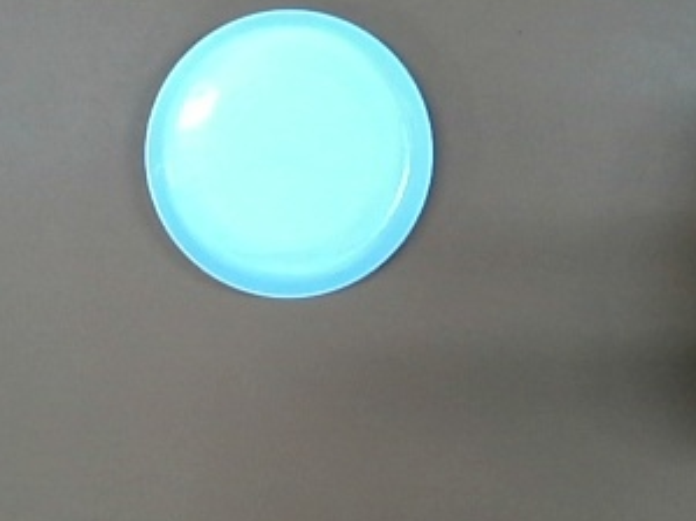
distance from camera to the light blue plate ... 23.4 inches.
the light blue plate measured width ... 7.3 inches.
